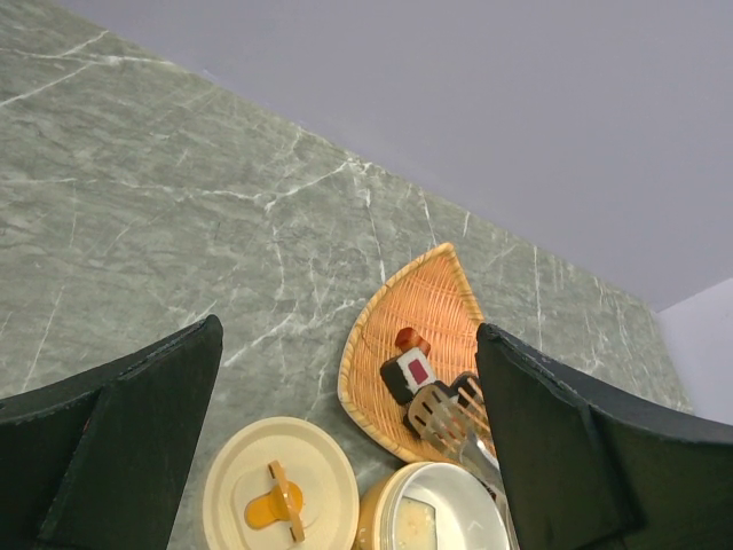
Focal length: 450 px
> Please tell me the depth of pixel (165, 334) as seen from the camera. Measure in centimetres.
34.0 cm
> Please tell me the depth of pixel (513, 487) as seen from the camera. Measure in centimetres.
11.2 cm
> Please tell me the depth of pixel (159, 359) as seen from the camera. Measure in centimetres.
10.7 cm
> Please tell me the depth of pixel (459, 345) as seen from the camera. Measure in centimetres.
48.7 cm
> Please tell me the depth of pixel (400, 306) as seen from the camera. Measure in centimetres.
45.6 cm
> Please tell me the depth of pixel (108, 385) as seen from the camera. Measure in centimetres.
8.9 cm
